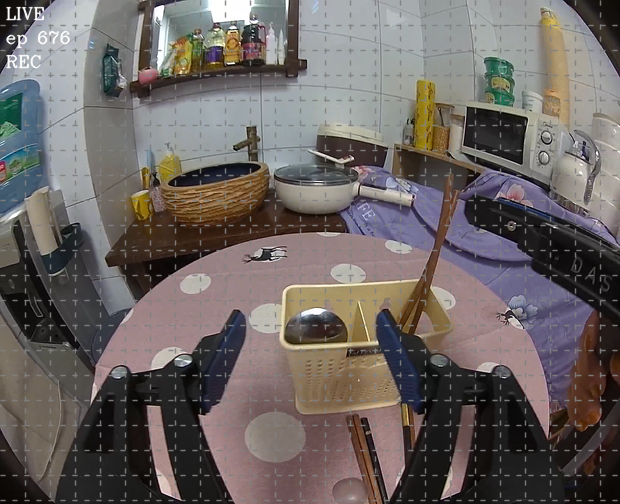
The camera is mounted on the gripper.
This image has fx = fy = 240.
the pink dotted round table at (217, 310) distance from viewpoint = 39cm
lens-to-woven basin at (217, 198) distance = 62cm
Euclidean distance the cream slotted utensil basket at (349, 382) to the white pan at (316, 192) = 57cm
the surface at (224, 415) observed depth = 23cm
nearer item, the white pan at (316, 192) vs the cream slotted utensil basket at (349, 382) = The cream slotted utensil basket
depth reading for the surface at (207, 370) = 7cm
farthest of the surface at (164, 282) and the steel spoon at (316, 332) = The surface at (164, 282)
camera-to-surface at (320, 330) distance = 16cm
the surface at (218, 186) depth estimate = 60cm
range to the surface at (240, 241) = 66cm
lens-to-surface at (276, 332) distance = 36cm
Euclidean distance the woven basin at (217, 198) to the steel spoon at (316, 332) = 56cm
